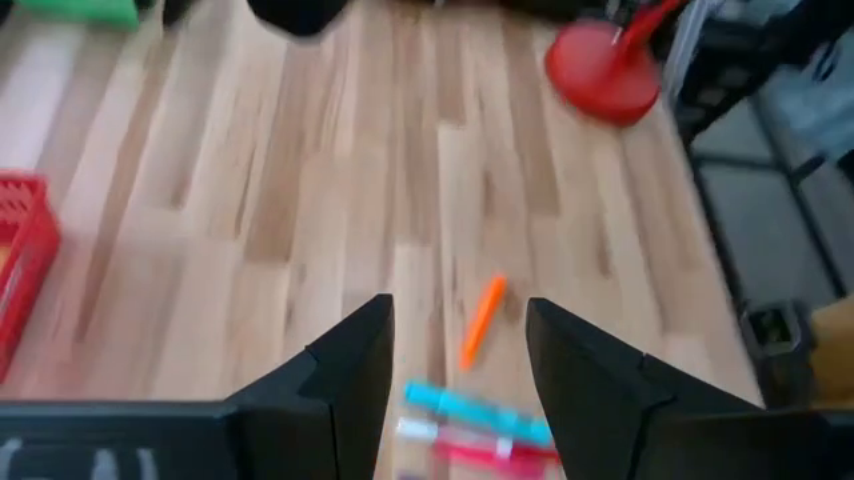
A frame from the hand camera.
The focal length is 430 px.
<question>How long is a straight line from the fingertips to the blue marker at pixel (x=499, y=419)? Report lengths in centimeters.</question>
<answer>26.0 cm away.</answer>
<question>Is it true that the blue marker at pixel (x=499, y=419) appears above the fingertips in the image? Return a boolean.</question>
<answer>False.</answer>
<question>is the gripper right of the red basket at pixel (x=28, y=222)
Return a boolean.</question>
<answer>True</answer>
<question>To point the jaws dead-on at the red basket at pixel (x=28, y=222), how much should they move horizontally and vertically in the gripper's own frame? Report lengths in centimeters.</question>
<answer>You'd move 27.8 cm to the left and 2.8 cm down.</answer>
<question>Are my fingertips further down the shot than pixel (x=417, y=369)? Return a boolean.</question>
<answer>False.</answer>
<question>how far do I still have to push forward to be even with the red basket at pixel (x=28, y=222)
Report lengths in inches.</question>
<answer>6.9 in.</answer>
